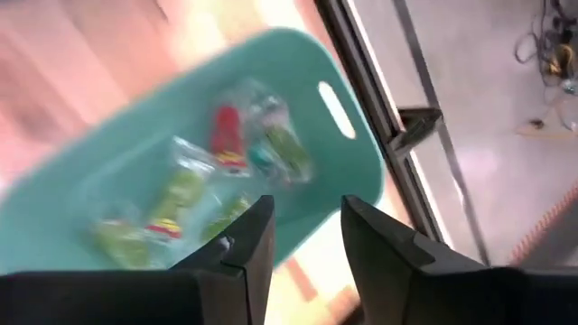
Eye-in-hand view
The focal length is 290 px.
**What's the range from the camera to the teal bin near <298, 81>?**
The teal bin near <298, 81> lies at roughly 22.0 centimeters from the camera.

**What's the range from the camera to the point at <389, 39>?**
The point at <389, 39> lies at roughly 141.4 centimeters from the camera.

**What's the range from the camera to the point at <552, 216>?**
The point at <552, 216> lies at roughly 224.5 centimeters from the camera.

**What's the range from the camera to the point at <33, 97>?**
The point at <33, 97> lies at roughly 18.5 centimeters from the camera.

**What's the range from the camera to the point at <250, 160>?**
The point at <250, 160> lies at roughly 24.2 centimeters from the camera.

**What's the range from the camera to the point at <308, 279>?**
The point at <308, 279> lies at roughly 28.7 centimeters from the camera.

